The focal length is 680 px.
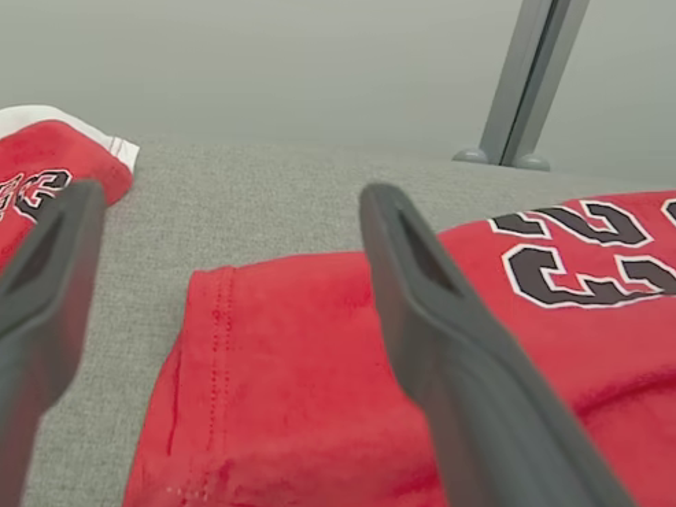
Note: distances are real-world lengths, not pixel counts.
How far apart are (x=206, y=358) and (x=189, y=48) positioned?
0.513 meters

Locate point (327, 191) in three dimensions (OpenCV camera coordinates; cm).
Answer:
(-0.7, -3.6, 39.4)

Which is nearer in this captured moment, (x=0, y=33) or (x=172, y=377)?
(x=172, y=377)

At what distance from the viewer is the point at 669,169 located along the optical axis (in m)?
0.799

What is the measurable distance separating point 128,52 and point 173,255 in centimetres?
44.6

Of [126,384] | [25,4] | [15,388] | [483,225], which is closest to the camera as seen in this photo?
[15,388]

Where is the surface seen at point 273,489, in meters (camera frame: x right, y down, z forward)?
(-0.019, 0.067, 0.200)

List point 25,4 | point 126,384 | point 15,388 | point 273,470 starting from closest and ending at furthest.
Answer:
point 15,388, point 273,470, point 126,384, point 25,4

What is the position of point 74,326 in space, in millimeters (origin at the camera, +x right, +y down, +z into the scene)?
(-33, 9, 83)

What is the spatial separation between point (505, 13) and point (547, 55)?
0.072 m

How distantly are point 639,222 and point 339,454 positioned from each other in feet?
0.762

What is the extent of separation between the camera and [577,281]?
32.2cm

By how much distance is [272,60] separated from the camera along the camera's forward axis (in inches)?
27.29

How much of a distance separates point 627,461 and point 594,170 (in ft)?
2.042

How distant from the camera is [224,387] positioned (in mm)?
238

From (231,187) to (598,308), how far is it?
19.7cm

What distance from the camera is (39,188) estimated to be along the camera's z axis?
280mm

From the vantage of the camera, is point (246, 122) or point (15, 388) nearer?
point (15, 388)

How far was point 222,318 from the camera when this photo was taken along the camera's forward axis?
259mm

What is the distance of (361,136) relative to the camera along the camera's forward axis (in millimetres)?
753

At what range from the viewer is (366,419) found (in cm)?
22.7

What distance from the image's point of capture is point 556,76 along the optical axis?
0.729m
